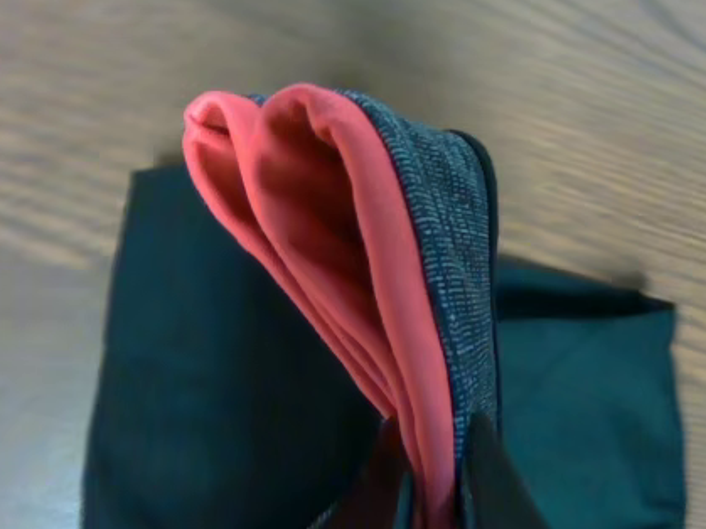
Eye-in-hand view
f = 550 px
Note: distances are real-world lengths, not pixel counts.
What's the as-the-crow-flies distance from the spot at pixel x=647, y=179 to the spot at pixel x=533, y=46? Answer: Approx. 10.7 centimeters.
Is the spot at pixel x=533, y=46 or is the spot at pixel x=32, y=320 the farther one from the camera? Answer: The spot at pixel x=533, y=46.
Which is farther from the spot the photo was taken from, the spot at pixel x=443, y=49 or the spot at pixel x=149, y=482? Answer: The spot at pixel x=443, y=49.
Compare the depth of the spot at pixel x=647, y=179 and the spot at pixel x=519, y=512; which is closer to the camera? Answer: The spot at pixel x=519, y=512.
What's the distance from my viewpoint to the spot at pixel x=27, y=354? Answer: Approx. 26.2 centimeters.
